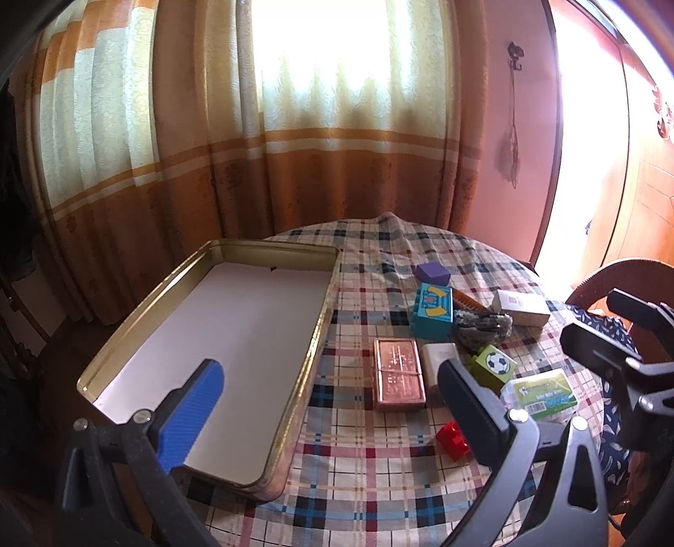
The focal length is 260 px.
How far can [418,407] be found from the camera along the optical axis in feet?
0.629

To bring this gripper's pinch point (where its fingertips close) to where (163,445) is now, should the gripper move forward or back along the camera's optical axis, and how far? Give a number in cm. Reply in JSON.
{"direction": "back", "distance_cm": 7.5}

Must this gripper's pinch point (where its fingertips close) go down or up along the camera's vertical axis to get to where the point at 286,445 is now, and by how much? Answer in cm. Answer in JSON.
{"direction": "down", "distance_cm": 6.3}

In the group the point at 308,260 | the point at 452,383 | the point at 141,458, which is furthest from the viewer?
the point at 308,260

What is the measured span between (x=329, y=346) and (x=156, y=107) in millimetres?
737

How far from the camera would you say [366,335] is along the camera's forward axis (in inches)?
10.83

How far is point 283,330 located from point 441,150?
653mm

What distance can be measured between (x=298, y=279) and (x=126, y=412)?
10.45 inches

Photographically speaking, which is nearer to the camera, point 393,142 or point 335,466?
point 335,466

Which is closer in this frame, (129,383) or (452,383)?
(452,383)

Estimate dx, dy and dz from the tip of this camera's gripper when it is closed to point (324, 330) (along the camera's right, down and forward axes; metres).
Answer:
(-0.004, 0.005, 0.110)

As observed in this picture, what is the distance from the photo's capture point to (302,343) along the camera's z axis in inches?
9.84

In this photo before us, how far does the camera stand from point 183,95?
0.464 metres

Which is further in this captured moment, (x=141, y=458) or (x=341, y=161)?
(x=341, y=161)

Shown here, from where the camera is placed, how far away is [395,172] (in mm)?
669

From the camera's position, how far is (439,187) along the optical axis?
65.5 cm

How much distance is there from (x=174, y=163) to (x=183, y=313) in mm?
516

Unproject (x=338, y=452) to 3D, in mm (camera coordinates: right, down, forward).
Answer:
(7, 125, 166)

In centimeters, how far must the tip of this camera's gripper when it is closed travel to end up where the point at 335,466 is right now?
10.0

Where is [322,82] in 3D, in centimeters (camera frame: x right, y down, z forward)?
(-1.9, -54.2, 52.0)

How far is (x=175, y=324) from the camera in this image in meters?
0.263

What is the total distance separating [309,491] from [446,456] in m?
0.108

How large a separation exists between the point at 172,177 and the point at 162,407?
71.0 centimetres

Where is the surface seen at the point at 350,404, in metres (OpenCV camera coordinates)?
(0.018, 0.100, 0.206)

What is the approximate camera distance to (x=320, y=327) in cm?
21.3

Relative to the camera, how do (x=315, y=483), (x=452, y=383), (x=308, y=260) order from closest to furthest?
(x=452, y=383), (x=315, y=483), (x=308, y=260)

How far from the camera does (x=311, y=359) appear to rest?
0.189 meters
